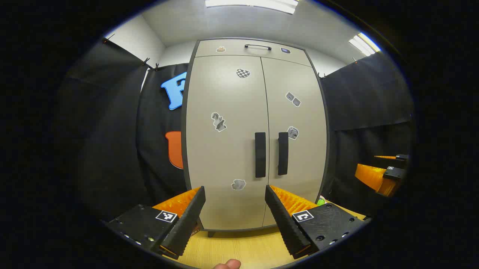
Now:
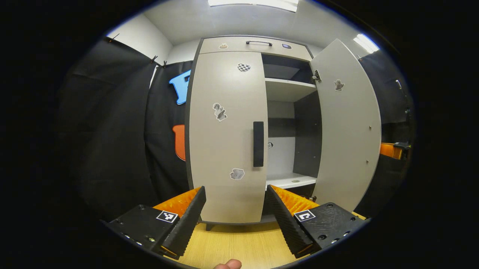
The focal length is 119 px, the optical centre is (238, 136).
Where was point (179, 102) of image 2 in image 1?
[171, 107]
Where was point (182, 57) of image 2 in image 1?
[174, 60]
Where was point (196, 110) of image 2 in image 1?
[193, 117]
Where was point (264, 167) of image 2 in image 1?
[266, 177]
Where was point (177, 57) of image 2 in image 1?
[170, 59]
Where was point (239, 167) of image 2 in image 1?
[241, 178]
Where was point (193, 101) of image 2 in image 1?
[189, 107]
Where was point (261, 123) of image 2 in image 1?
[263, 134]
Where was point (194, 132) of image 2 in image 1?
[191, 143]
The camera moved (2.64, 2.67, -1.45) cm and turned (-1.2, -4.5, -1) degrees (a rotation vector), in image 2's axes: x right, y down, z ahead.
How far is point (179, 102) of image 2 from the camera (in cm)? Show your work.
Same point in image 1: (171, 107)
Lens distortion: too large to triangulate
Estimated depth ≈ 78.2 cm
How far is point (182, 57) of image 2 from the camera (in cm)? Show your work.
Same point in image 1: (174, 60)
Lens distortion: too large to triangulate
Estimated depth ≈ 79.8 cm
